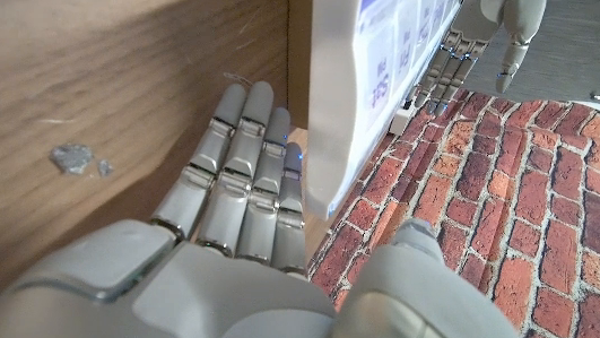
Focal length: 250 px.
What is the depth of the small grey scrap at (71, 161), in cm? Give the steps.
Physical span ≈ 1.1 cm
Opposite edges: (71, 144), (71, 173)
Apparent span = 173 - 144 = 29 px
Depth = focal length * physical span / apparent span = 250 * 1.1 / 29 = 9.5 cm
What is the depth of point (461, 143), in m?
0.80
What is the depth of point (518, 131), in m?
0.80
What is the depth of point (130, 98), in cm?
11.1
